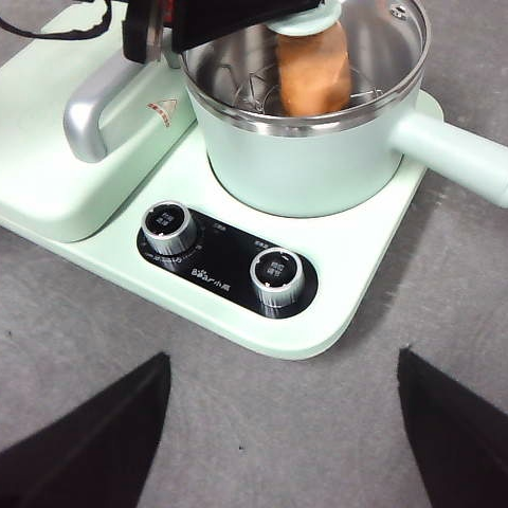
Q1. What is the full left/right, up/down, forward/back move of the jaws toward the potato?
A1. 1.9 centimeters right, 7.3 centimeters up and 21.6 centimeters forward.

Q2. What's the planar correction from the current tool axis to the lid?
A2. 7.2 centimeters right and 8.8 centimeters up.

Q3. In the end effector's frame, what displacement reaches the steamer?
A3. 1.3 centimeters right, 2.1 centimeters up and 18.5 centimeters forward.

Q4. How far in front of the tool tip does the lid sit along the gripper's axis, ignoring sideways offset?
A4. 26.4 centimeters.

